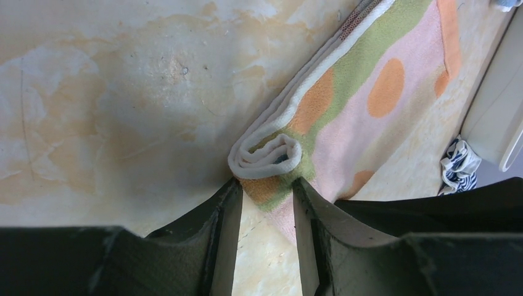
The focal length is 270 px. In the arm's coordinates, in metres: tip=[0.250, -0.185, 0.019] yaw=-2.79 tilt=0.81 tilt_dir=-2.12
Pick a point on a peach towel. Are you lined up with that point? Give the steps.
Peach towel: at (370, 120)
Going straight down, the gripper lands at: (265, 182)
Offset right in the picture: about 0.112 m
Offset up in the picture: about 0.013 m
Picture right, in the arm's axes = (cos(yaw), sin(yaw)) = (cos(-2.79), sin(-2.79)) = (-0.939, -0.344)
Picture up, in the arm's axes = (-sin(yaw), cos(yaw)) = (0.344, -0.939)
Move = offset right * picture right + offset up * picture up = 0.112 * (-0.939, -0.344) + 0.013 * (0.344, -0.939) = (-0.101, -0.051) m
Target = tip + move = (0.250, -0.185) + (-0.101, -0.051) = (0.149, -0.236) m
Distance to move = sqrt((-0.101)^2 + (-0.051)^2) = 0.113 m
Lined up (within 0.02 m)? 0.113 >= 0.02, so no
